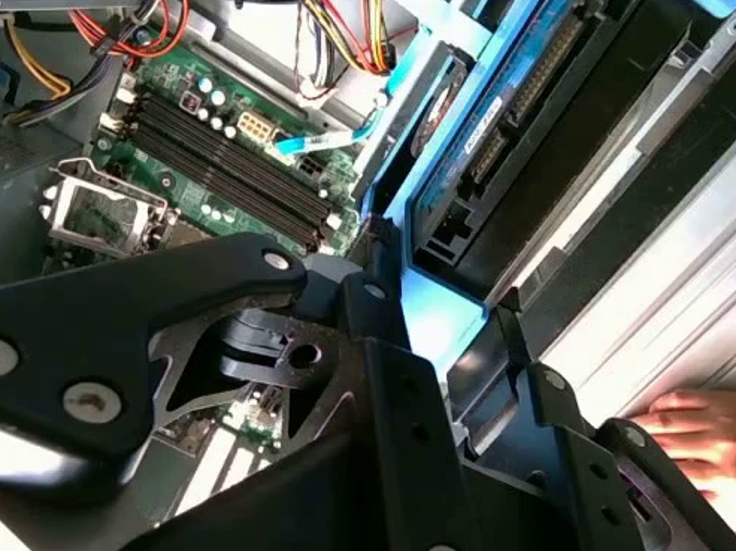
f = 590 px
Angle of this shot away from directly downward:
25°
